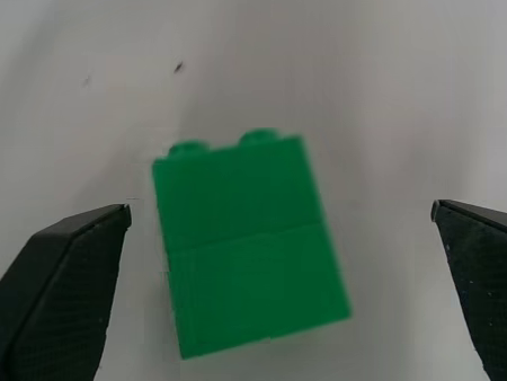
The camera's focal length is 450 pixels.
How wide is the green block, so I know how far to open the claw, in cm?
About 3.4 centimetres.
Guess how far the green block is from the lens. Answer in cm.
About 9.1 centimetres.
